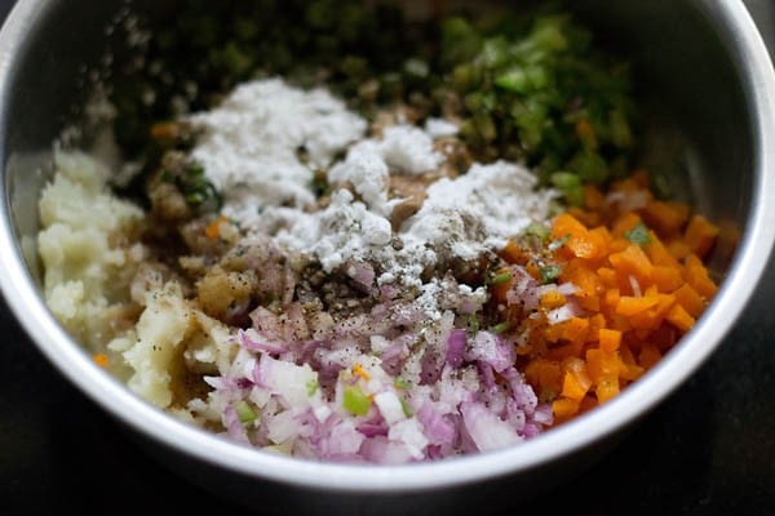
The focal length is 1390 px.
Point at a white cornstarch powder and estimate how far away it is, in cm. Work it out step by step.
Location: (357, 182)
Endpoints: (189, 120), (545, 218)
Size in the image = sqrt((545 - 189)^2 + (218 - 120)^2) = 369 px
Physical size: about 9.5 cm
Depth = focal length * physical size / size in the image = 1390 * 9.5 / 369 = 35.8 cm
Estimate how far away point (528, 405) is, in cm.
32.1
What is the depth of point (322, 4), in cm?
39.1
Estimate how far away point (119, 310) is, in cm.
34.7
